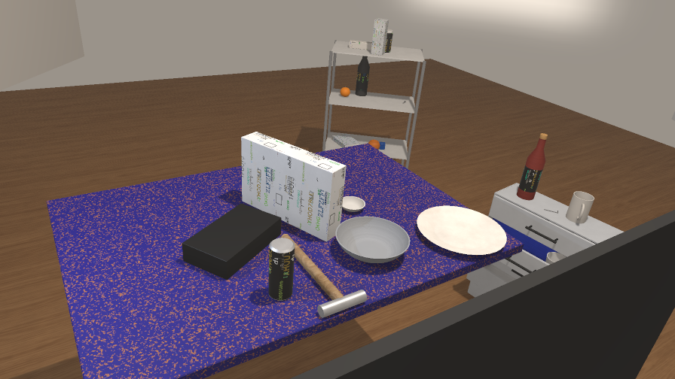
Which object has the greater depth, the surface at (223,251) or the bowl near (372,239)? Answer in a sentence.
Comparing how far the surface at (223,251) and the bowl near (372,239) are from the camera, the farther is the bowl near (372,239).
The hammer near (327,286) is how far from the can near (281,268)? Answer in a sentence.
The Euclidean distance from the can near (281,268) to the hammer near (327,286) measures 0.12 m.
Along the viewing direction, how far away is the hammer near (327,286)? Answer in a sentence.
The estimated depth of the hammer near (327,286) from the camera is 1.06 m.
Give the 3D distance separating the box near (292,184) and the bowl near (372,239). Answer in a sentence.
The estimated distance from the bowl near (372,239) to the box near (292,184) is 0.26 m.
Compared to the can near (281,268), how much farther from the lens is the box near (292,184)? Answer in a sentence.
The extra depth of the box near (292,184) over the can near (281,268) is 0.25 m.
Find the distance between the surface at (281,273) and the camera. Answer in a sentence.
From the look of it, the surface at (281,273) is 1.00 m from the camera.
